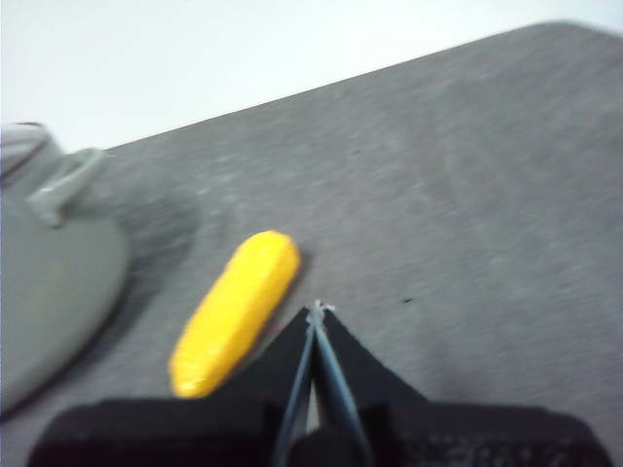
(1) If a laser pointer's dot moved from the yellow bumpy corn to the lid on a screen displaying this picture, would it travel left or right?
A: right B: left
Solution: B
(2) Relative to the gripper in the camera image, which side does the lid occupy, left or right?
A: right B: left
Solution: B
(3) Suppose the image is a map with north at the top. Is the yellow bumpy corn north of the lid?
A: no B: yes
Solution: A
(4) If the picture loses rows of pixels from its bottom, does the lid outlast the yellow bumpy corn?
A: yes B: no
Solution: A
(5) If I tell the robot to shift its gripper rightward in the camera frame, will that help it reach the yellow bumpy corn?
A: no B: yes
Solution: A
